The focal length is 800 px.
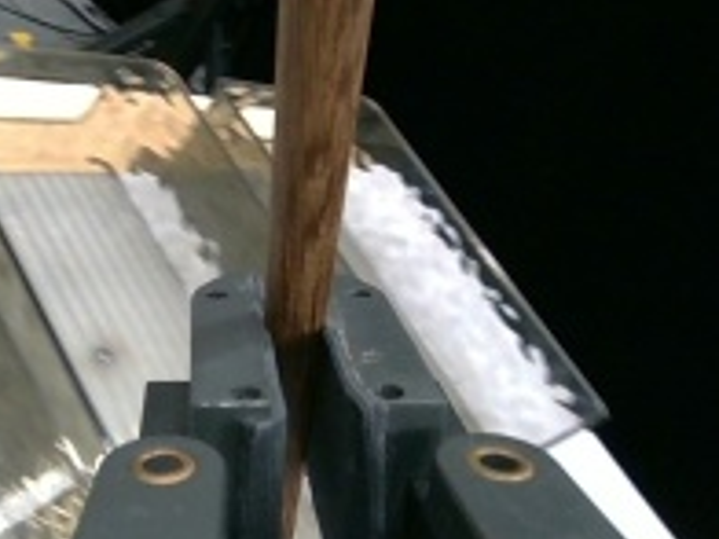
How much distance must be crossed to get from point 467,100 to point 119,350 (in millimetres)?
1068

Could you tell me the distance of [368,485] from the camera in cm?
7.9

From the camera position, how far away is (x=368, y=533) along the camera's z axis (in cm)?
8.1

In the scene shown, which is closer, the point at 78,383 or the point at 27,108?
the point at 78,383

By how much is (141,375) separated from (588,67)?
40.87 inches

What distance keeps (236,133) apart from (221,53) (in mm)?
1180

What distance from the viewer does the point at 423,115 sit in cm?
140.1

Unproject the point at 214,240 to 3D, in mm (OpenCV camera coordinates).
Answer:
(-83, -17, 448)

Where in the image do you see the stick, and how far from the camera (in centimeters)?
(317,119), 7.9 centimeters

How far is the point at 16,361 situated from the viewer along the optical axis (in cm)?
25.2

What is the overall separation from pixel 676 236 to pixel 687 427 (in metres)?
0.28

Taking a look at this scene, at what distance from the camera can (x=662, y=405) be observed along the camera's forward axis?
1.28m

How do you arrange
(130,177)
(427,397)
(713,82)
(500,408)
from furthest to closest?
(713,82), (500,408), (130,177), (427,397)

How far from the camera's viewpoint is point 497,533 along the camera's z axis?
0.06m

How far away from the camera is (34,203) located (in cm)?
39.8

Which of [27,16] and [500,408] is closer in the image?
[500,408]

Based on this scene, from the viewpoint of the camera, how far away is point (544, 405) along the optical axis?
519 millimetres

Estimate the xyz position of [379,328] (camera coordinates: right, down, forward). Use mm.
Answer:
(2, 7, 96)
